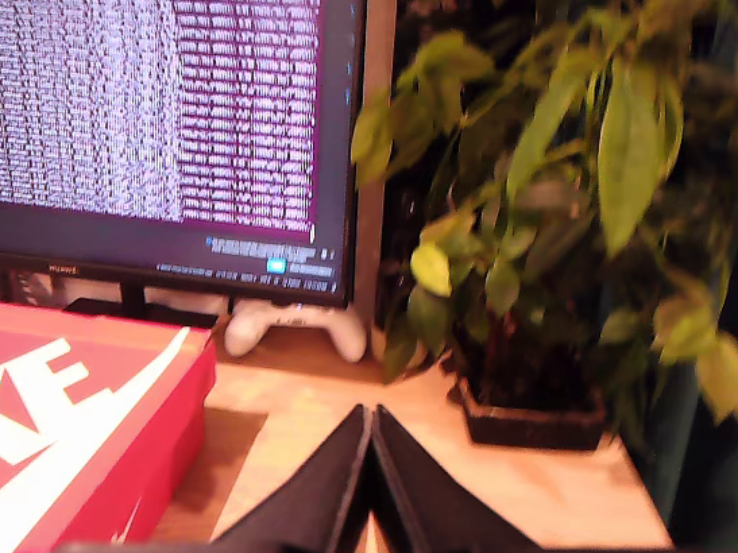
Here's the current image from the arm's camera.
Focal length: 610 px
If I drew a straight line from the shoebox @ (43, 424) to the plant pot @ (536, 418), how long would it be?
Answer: Around 384 millimeters, point to point.
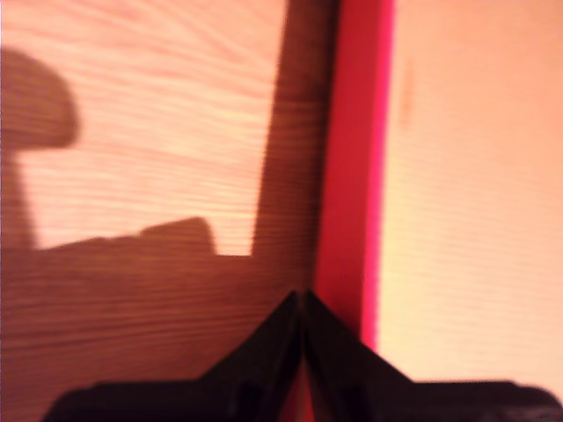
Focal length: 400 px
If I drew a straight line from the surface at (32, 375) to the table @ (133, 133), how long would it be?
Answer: Around 85 millimeters, point to point.
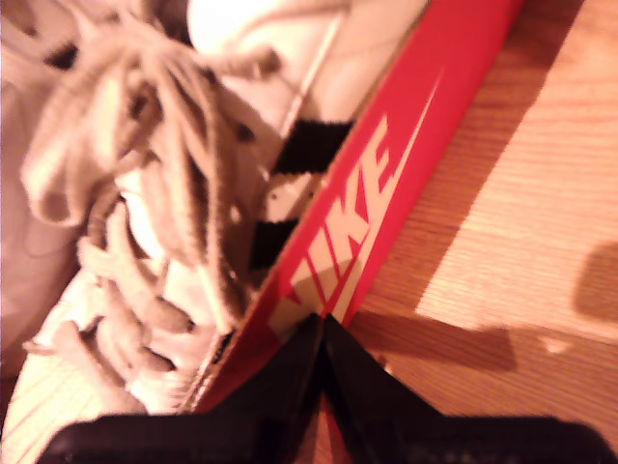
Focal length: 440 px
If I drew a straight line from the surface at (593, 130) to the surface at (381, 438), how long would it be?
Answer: Around 151 millimeters, point to point.
